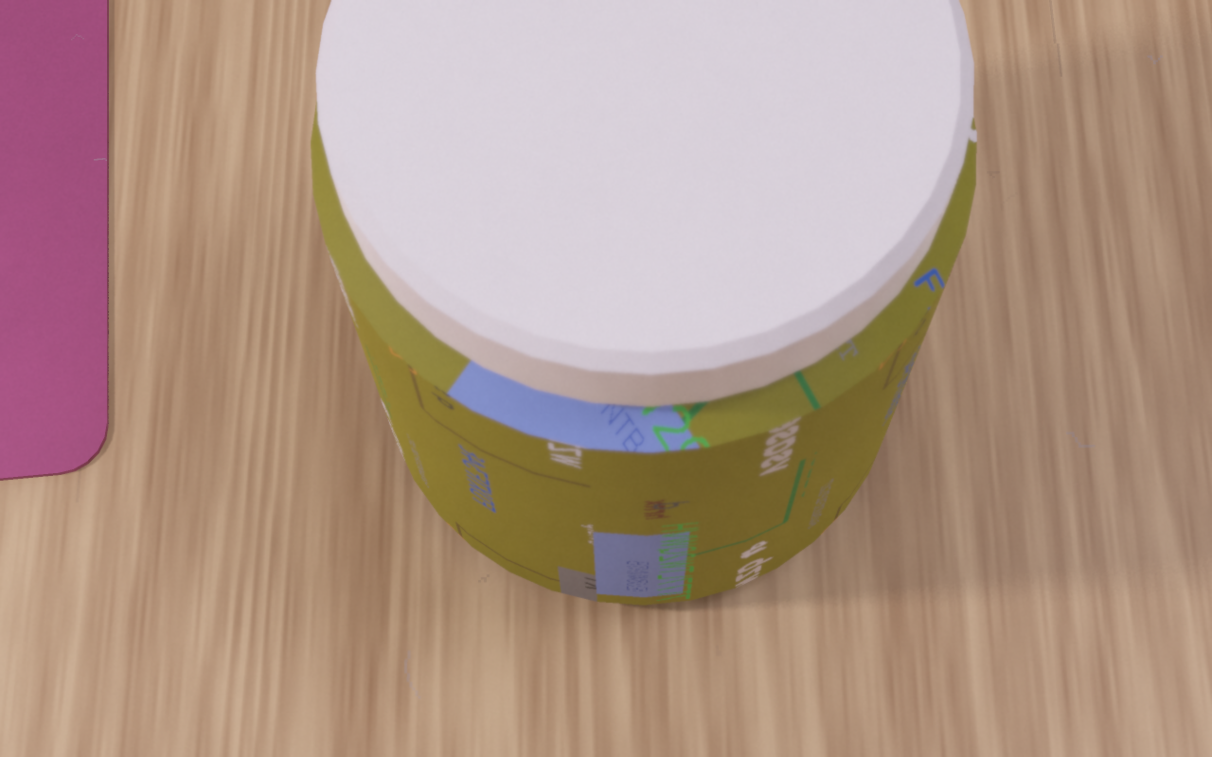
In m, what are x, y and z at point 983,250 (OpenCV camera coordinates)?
(0.069, -0.023, 0.333)

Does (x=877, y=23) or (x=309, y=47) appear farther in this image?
(x=309, y=47)

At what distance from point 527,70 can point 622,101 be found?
1.3cm

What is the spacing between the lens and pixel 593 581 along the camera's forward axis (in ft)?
0.958

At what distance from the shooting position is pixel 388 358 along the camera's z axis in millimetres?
242

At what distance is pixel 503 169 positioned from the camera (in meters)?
0.222

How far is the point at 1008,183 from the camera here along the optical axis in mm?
338

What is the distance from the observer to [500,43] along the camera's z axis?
228mm

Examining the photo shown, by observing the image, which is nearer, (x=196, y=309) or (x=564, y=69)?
(x=564, y=69)

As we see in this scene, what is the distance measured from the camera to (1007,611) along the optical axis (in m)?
0.309

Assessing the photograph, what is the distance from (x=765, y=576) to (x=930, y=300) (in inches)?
3.47

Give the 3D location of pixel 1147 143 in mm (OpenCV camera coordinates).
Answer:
(101, -44, 340)

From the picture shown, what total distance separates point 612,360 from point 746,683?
10.8 centimetres

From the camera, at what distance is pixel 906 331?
235 mm

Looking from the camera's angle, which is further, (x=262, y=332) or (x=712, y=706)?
(x=262, y=332)

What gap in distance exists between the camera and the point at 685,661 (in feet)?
1.005

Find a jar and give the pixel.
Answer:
(642, 263)

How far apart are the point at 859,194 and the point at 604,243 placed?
31 millimetres
